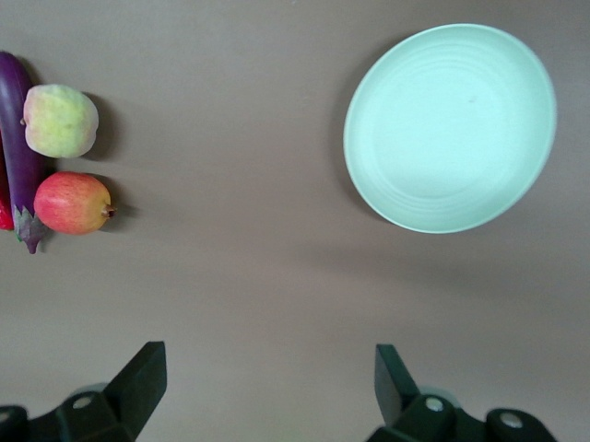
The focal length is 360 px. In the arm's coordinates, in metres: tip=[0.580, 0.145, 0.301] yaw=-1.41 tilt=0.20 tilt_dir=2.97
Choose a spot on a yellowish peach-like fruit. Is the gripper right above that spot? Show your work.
Yellowish peach-like fruit: pixel (60, 120)
Going straight down, the gripper lands at: (301, 198)
Offset right in the picture ≈ -0.252 m
Offset up in the picture ≈ 0.100 m
Picture right, in the arm's axes = (cos(yaw), sin(yaw)) = (cos(-1.41), sin(-1.41)) = (0.160, -0.987)
Picture up, in the arm's axes = (-sin(yaw), cos(yaw)) = (0.987, 0.160)
Move = offset right * picture right + offset up * picture up = -0.252 * (0.160, -0.987) + 0.100 * (0.987, 0.160) = (0.058, 0.265) m
Target = tip + move = (0.580, 0.145) + (0.058, 0.265) = (0.638, 0.410) m
Length of the move = sqrt(0.058^2 + 0.265^2) = 0.271 m
Lined up (within 0.02 m)? 0.271 >= 0.02, so no
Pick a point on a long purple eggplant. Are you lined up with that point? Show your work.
Long purple eggplant: pixel (19, 147)
Going straight down, the gripper lands at: (301, 198)
Offset right in the picture ≈ -0.330 m
Offset up in the picture ≈ 0.069 m
Picture right, in the arm's axes = (cos(yaw), sin(yaw)) = (cos(-1.41), sin(-1.41)) = (0.160, -0.987)
Picture up, in the arm's axes = (-sin(yaw), cos(yaw)) = (0.987, 0.160)
Move = offset right * picture right + offset up * picture up = -0.330 * (0.160, -0.987) + 0.069 * (0.987, 0.160) = (0.015, 0.337) m
Target = tip + move = (0.580, 0.145) + (0.015, 0.337) = (0.595, 0.482) m
Length of the move = sqrt(0.015^2 + 0.337^2) = 0.337 m
Lined up (within 0.02 m)? 0.337 >= 0.02, so no
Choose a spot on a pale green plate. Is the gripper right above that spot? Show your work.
Pale green plate: pixel (450, 127)
Going straight down, the gripper lands at: (301, 198)
Offset right in the picture ≈ 0.171 m
Offset up in the picture ≈ 0.087 m
Picture right, in the arm's axes = (cos(yaw), sin(yaw)) = (cos(-1.41), sin(-1.41)) = (0.160, -0.987)
Picture up, in the arm's axes = (-sin(yaw), cos(yaw)) = (0.987, 0.160)
Move = offset right * picture right + offset up * picture up = 0.171 * (0.160, -0.987) + 0.087 * (0.987, 0.160) = (0.113, -0.155) m
Target = tip + move = (0.580, 0.145) + (0.113, -0.155) = (0.693, -0.010) m
Length of the move = sqrt(0.113^2 + (-0.155)^2) = 0.192 m
Lined up (within 0.02 m)? 0.192 >= 0.02, so no
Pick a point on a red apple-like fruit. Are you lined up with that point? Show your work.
Red apple-like fruit: pixel (73, 203)
Going straight down, the gripper lands at: (301, 198)
Offset right in the picture ≈ -0.258 m
Offset up in the picture ≈ 0.008 m
Picture right, in the arm's axes = (cos(yaw), sin(yaw)) = (cos(-1.41), sin(-1.41)) = (0.160, -0.987)
Picture up, in the arm's axes = (-sin(yaw), cos(yaw)) = (0.987, 0.160)
Move = offset right * picture right + offset up * picture up = -0.258 * (0.160, -0.987) + 0.008 * (0.987, 0.160) = (-0.033, 0.256) m
Target = tip + move = (0.580, 0.145) + (-0.033, 0.256) = (0.547, 0.401) m
Length of the move = sqrt((-0.033)^2 + 0.256^2) = 0.258 m
Lined up (within 0.02 m)? 0.258 >= 0.02, so no
